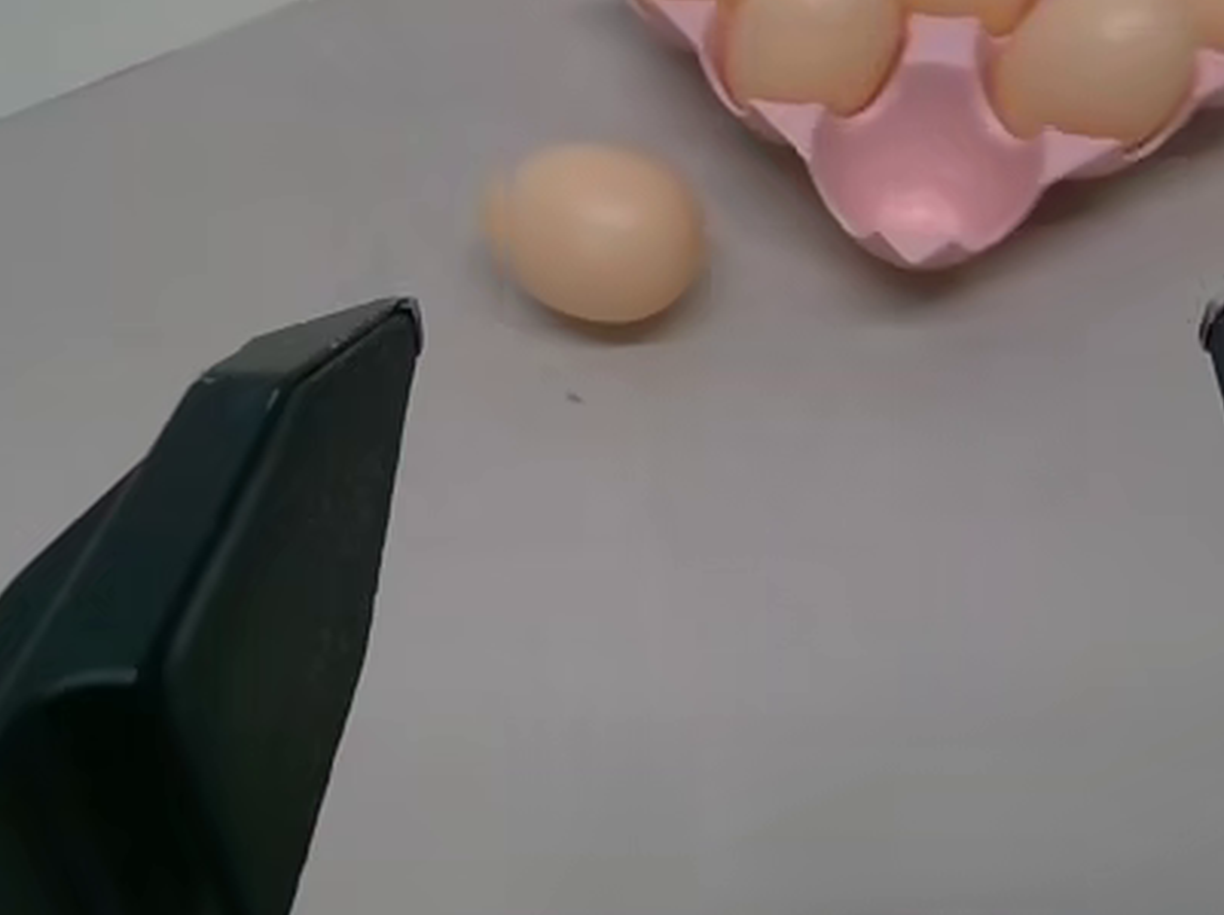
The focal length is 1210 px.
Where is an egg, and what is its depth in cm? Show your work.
Location: (593, 227)
Edge pixels: (486, 233), (703, 233)
Size in the image = 703 - 486 = 217 px
True size ≈ 4.5 cm
Depth = focal length · true size / size in the image = 1210 · 4.5 / 217 = 25.1 cm
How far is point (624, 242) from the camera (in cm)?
24.3
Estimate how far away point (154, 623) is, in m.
0.059
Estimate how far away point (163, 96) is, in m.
0.299
